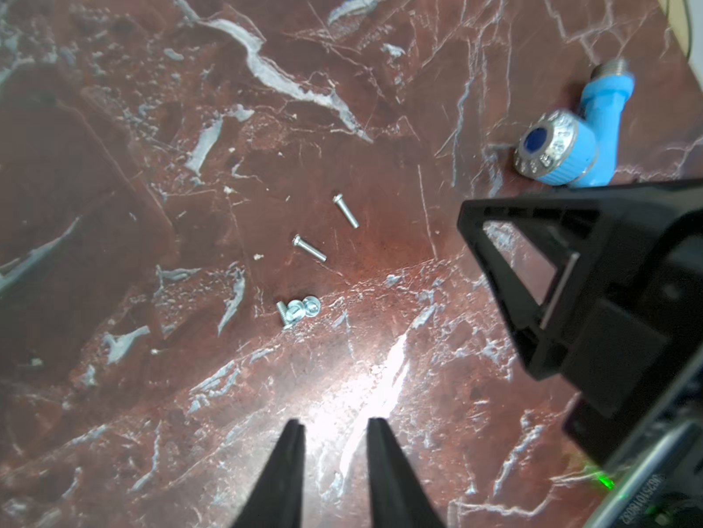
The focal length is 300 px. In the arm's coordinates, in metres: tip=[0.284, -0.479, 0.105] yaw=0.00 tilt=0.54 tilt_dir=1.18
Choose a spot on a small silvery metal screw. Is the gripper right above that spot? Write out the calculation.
Small silvery metal screw: at (337, 199)
Going straight down, the gripper lands at: (302, 355)
Error right in the image ≈ 0.022 m
Error up in the image ≈ 0.091 m
Image right, in the arm's axes = (cos(yaw), sin(yaw)) = (cos(0.00), sin(0.00)) = (1.000, 0.000)
Image up, in the arm's axes = (-sin(yaw), cos(yaw)) = (0.000, 1.000)
Move = error right × image right + error up × image up = 0.022 × (1.000, 0.000) + 0.091 × (0.000, 1.000) = (0.022, 0.091) m
Target = tip + move = (0.284, -0.479) + (0.022, 0.091) = (0.306, -0.388) m
Distance to move = √(0.022² + 0.091²) = 0.094 m
Lined up (within 0.02 m)? 0.094 ≥ 0.02, so no
